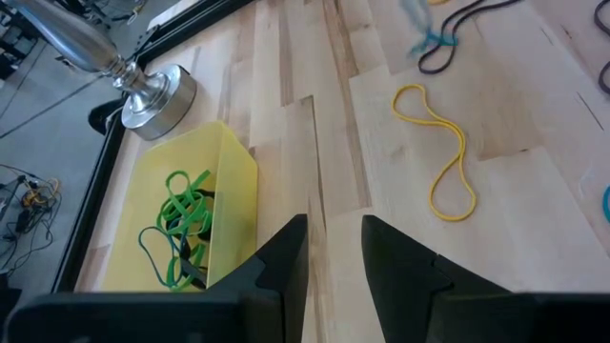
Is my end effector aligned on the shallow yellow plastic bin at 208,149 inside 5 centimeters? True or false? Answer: False.
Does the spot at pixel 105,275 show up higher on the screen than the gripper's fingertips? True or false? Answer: False.
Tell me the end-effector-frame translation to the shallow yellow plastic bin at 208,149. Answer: 11.9 centimeters to the left, 3.3 centimeters down and 22.8 centimeters forward.
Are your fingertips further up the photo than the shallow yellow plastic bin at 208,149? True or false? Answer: False.
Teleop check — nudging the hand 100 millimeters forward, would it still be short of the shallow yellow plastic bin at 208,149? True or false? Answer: True.
